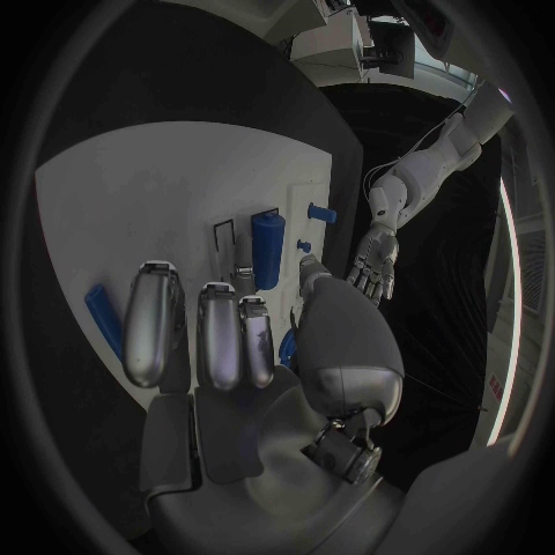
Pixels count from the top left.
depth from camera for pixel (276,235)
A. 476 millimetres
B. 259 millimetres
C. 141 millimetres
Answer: C
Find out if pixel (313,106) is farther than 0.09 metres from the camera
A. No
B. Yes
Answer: B
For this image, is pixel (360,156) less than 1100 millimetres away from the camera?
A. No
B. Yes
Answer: B
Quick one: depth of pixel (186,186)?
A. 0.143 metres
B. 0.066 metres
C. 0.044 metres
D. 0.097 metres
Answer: D
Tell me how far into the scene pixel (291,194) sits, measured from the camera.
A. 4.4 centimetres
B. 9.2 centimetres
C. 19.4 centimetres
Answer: C
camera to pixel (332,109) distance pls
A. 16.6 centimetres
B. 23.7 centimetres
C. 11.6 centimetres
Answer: B
